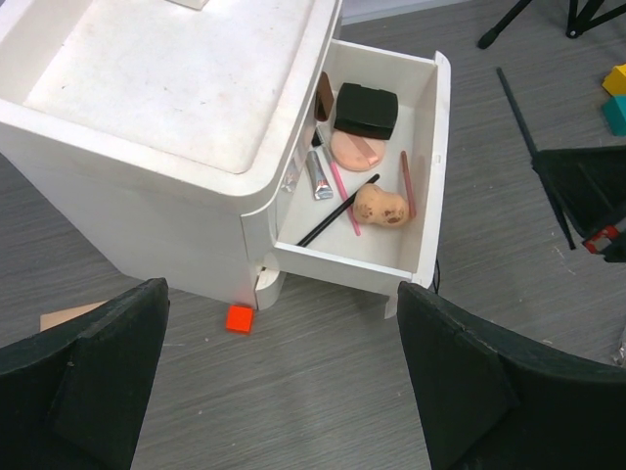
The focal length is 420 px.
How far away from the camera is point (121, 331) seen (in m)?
0.105

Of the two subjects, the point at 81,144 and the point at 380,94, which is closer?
the point at 81,144

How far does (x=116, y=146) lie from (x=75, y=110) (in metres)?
0.066

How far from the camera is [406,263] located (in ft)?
1.254

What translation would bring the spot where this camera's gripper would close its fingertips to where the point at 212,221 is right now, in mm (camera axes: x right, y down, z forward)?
(-56, -28, 129)

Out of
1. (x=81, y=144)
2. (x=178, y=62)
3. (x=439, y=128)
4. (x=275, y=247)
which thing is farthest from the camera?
(x=439, y=128)

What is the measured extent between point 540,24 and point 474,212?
1.250ft

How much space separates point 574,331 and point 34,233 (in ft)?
2.075

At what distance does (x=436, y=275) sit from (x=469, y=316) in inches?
15.96

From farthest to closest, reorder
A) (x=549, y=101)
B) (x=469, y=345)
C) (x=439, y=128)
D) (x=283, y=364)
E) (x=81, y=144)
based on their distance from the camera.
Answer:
(x=549, y=101)
(x=283, y=364)
(x=439, y=128)
(x=81, y=144)
(x=469, y=345)

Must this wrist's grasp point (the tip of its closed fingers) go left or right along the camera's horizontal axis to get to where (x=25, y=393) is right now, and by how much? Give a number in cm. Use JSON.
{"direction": "left", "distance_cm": 3.6}

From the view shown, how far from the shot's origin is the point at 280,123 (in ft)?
0.873

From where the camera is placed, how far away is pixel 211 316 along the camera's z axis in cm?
45.9

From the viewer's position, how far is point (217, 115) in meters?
0.277

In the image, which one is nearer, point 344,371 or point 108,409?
point 108,409

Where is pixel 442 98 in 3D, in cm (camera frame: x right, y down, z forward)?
(12.6, -13.3, 41.9)

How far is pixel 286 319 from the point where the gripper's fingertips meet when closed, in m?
0.325

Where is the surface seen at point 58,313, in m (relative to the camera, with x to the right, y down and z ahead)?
(-0.276, 0.085, 0.439)

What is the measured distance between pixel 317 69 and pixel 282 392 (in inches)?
12.24

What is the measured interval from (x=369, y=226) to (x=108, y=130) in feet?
0.830

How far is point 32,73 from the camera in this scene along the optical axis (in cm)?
27.3

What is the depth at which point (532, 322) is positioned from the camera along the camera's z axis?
485mm

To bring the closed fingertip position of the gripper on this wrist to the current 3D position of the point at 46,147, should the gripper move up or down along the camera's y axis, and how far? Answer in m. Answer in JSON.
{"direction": "up", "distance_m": 0.071}

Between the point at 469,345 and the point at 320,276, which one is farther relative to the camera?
the point at 320,276

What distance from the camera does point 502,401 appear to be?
0.078m

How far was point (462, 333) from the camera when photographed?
96 millimetres

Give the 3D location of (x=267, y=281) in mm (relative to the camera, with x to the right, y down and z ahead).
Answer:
(-44, 44, 400)
